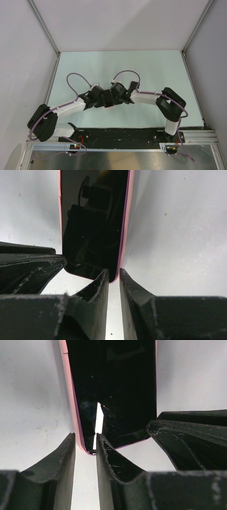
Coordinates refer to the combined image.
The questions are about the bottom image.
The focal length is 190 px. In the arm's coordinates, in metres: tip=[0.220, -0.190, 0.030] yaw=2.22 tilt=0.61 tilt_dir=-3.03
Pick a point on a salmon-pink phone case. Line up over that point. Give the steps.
Salmon-pink phone case: at (69, 380)
Where the gripper would land: (81, 432)
Gap right in the image ≈ -0.008 m
Gap up in the image ≈ 0.042 m
Image right, in the arm's axes = (cos(yaw), sin(yaw)) = (cos(2.22), sin(2.22)) = (-0.605, 0.797)
Image up, in the arm's axes = (-sin(yaw), cos(yaw)) = (-0.797, -0.605)
Move = gap right × image right + gap up × image up = -0.008 × (-0.605, 0.797) + 0.042 × (-0.797, -0.605) = (-0.029, -0.032) m
New position = tip + move = (0.220, -0.190) + (-0.029, -0.032) = (0.191, -0.222) m
Distance to move = √((-0.029)² + (-0.032)²) = 0.043 m
Lined up before the move (within 0.02 m)? 0.043 ≥ 0.02, so no
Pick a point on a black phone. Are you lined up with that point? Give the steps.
Black phone: at (115, 370)
Where the gripper would land: (81, 432)
Gap right in the image ≈ 0.028 m
Gap up in the image ≈ 0.048 m
Image right, in the arm's axes = (cos(yaw), sin(yaw)) = (cos(2.22), sin(2.22)) = (-0.605, 0.797)
Image up, in the arm's axes = (-sin(yaw), cos(yaw)) = (-0.797, -0.605)
Move = gap right × image right + gap up × image up = 0.028 × (-0.605, 0.797) + 0.048 × (-0.797, -0.605) = (-0.055, -0.007) m
New position = tip + move = (0.220, -0.190) + (-0.055, -0.007) = (0.165, -0.197) m
Distance to move = √((-0.055)² + (-0.007)²) = 0.055 m
Lined up (within 0.02 m)? 0.055 ≥ 0.02, so no
